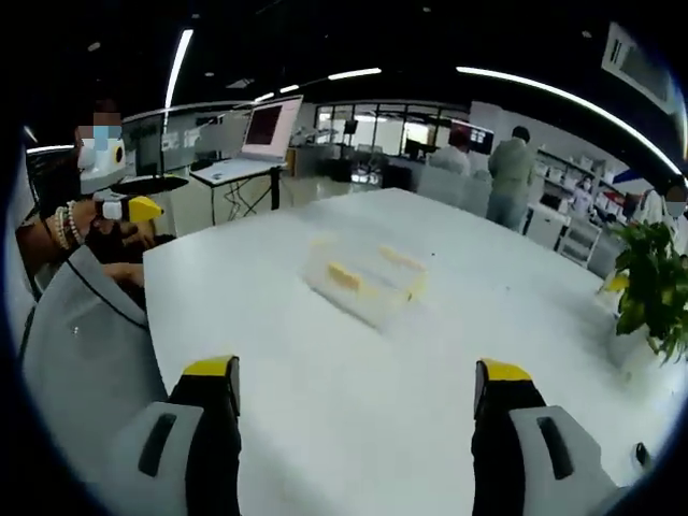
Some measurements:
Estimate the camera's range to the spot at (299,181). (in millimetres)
approx. 4787 millimetres
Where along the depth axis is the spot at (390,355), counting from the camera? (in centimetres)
approx. 28.0 centimetres
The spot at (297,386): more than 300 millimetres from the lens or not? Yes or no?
no
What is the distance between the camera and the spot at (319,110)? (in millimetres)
approx. 5648 millimetres
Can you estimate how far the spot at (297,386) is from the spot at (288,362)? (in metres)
approx. 0.036 metres
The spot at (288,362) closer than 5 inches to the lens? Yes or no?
no
